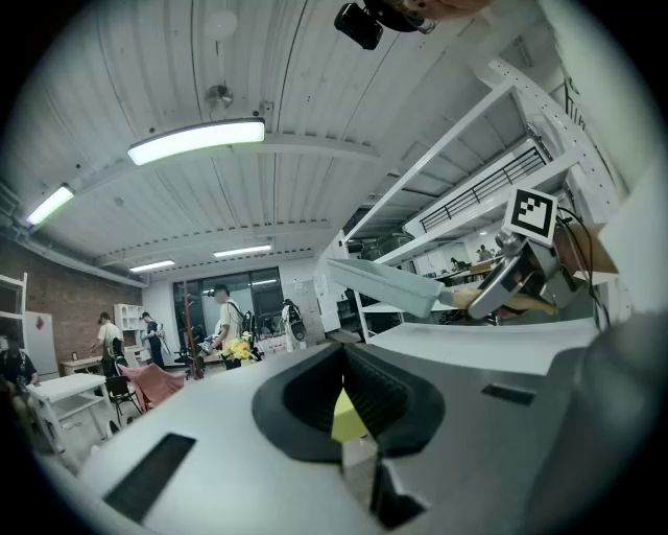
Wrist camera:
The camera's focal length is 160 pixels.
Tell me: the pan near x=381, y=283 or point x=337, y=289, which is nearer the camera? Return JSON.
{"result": "pan near x=381, y=283"}

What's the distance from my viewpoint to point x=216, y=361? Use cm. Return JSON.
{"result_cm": 332}

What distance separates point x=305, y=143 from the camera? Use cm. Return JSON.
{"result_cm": 132}

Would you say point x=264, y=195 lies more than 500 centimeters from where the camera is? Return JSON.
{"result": false}

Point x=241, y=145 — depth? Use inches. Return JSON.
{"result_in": 43}

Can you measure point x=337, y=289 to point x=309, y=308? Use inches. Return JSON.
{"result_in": 42}

